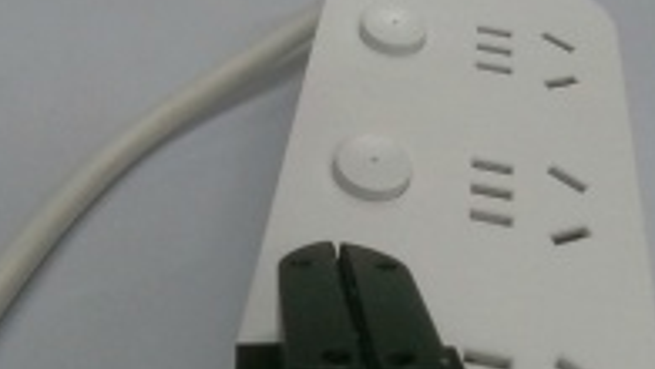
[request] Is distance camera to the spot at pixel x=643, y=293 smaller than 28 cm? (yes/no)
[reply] yes
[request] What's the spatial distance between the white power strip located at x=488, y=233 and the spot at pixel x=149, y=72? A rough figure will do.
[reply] ~11 cm
